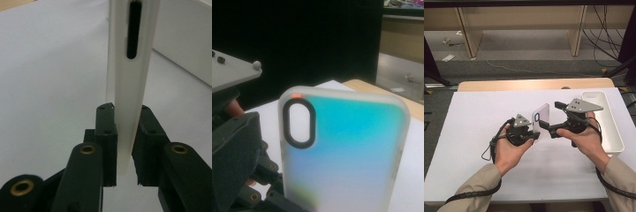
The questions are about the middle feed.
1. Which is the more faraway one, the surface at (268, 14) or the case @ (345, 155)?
surface at (268, 14)
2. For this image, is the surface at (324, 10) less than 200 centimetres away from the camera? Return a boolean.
True
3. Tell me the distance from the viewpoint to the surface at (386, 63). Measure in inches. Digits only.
102.8
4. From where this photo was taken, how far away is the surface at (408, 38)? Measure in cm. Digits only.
160.6
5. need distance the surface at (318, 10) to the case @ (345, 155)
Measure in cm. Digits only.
136.7
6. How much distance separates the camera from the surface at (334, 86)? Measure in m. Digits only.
0.578
